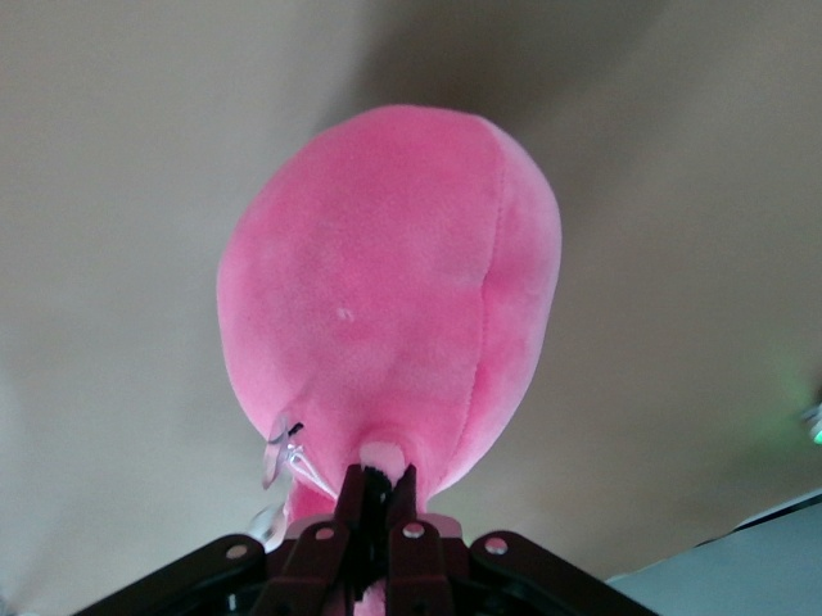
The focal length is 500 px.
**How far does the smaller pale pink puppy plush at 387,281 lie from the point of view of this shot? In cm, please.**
16.9 cm.

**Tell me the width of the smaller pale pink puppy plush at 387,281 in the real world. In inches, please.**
5.0 in.

